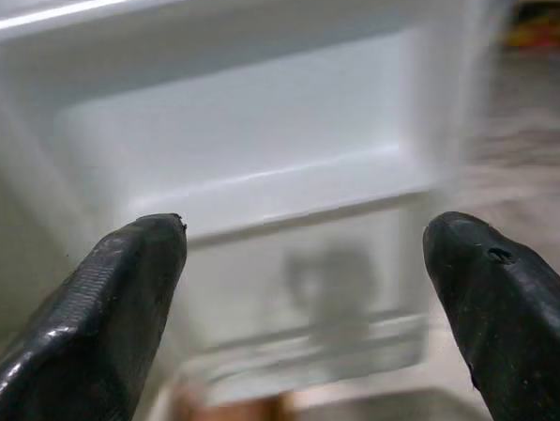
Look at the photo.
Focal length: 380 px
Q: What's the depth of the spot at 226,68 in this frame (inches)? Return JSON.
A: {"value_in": 12.6}
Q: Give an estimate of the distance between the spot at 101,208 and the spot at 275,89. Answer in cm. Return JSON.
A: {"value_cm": 20.2}
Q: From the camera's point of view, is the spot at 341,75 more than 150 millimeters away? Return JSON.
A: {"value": true}
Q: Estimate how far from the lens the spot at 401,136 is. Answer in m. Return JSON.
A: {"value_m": 0.383}
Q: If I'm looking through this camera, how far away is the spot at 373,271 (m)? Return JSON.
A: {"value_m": 0.458}
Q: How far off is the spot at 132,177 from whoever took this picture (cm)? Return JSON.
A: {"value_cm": 37.7}
